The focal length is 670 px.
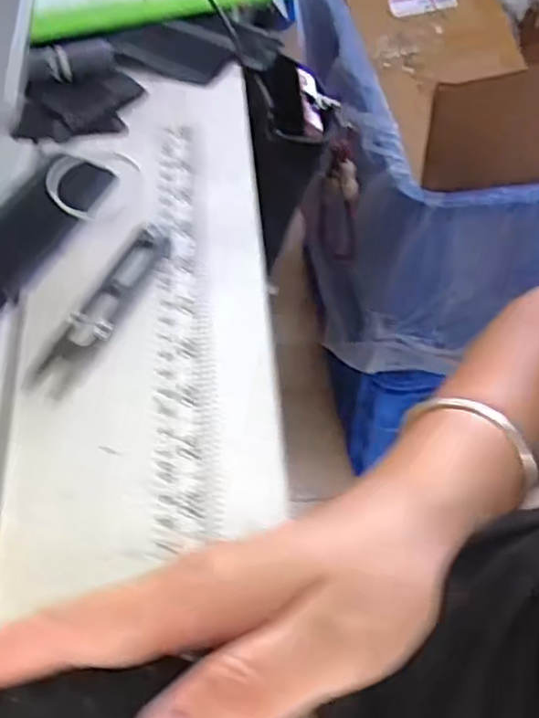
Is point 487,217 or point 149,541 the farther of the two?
point 487,217

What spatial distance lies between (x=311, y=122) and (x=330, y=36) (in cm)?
31.4

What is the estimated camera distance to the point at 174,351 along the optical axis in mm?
306

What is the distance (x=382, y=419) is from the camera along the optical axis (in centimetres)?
91.5

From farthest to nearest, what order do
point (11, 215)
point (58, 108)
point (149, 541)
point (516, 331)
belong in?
point (58, 108) > point (11, 215) > point (516, 331) > point (149, 541)

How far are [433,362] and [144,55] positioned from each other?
0.449 m

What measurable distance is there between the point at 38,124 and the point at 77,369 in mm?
176

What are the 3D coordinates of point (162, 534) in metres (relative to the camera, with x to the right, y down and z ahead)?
(-0.042, 0.069, 0.255)

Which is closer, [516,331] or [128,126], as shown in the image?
[516,331]

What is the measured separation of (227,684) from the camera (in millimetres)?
153

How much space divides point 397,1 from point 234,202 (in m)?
0.545

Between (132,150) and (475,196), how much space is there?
13.22 inches

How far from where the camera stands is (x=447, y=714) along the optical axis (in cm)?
30.4

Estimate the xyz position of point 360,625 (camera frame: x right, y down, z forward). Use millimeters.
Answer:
(23, 68, 167)

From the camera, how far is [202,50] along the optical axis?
0.423m

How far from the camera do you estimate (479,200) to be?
0.599m

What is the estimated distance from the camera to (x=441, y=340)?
0.715m

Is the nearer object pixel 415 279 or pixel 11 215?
pixel 11 215

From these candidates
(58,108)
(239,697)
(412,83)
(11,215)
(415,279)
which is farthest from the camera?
(412,83)

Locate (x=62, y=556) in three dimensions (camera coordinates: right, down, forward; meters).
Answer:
(-0.078, 0.075, 0.246)

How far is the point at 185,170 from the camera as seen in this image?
374mm

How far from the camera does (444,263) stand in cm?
65.4
